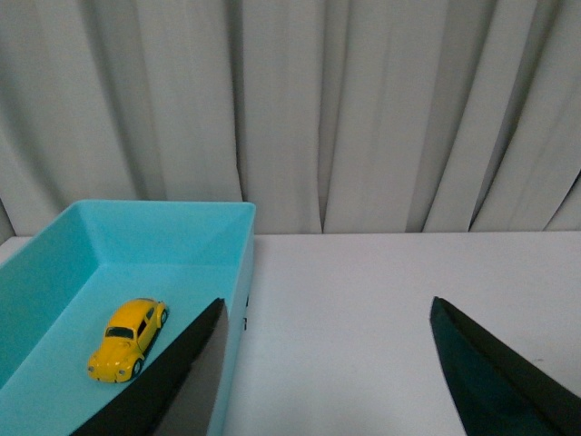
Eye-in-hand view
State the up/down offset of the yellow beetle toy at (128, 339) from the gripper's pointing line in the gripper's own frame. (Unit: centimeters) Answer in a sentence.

From the hand camera's perspective, the yellow beetle toy at (128, 339) is offset from the gripper centerline by 21 cm down.

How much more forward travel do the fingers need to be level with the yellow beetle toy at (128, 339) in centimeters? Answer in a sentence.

In the gripper's forward direction, the gap from the tips to the yellow beetle toy at (128, 339) measures 17 cm.

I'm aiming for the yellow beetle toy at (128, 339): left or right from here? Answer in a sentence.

In this image, the yellow beetle toy at (128, 339) sits on the gripper's left.

